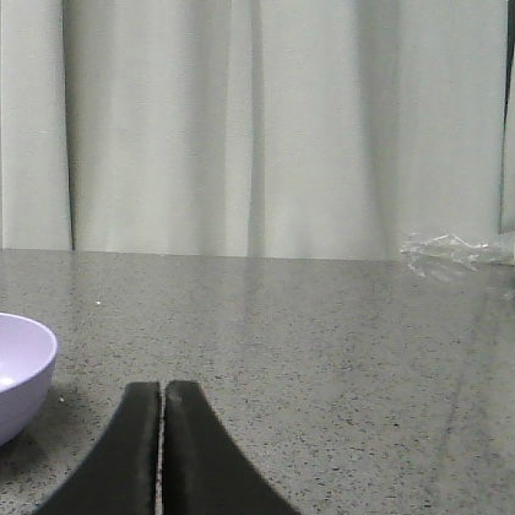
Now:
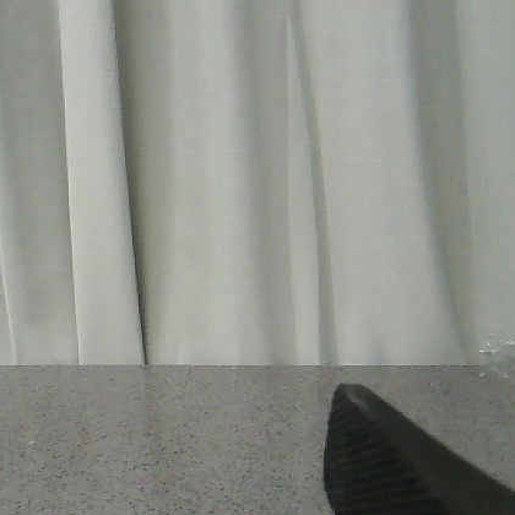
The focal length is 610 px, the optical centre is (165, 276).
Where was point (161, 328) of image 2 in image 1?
[90, 213]
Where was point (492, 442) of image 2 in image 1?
[406, 307]
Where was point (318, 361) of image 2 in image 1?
[246, 253]
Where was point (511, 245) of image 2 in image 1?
[436, 146]
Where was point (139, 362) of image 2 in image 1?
[65, 247]
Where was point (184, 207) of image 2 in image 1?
[121, 86]
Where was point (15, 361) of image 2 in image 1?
out of view
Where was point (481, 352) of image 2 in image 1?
[401, 251]
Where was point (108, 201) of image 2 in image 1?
[42, 68]
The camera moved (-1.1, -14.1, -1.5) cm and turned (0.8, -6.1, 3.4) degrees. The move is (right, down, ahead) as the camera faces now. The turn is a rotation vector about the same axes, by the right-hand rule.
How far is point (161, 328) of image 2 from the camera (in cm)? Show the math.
Match in image 1: (90, 213)
Lens distortion: small
Corrected for the turn = (90, 213) rotated by (-0.8, 6.1, -3.4) degrees = (152, 225)
Parallax in y = 225 − 328 = -103 px
Pixels from centre = 225 − 276 = -51 px
Depth = (focal length × move down − pixels from centre × move ahead) / parallax = (610 × (-14.1) − (-51) × (-1.5)) / (-103) = (-8601 − 76.5) / (-103) = -8677.5 / (-103) = 84.2 cm
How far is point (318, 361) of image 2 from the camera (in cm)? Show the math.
Match in image 1: (246, 253)
Lens distortion: small
Corrected for the turn = (246, 253) rotated by (-0.8, 6.1, -3.4) degrees = (312, 254)
Parallax in y = 254 − 361 = -107 px
Pixels from centre = 254 − 276 = -22 px
Depth = (focal length × move down − pixels from centre × move ahead) / parallax = (610 × (-14.1) − (-22) × (-1.5)) / (-107) = (-8601 − 33) / (-107) = -8634 / (-107) = 80.7 cm
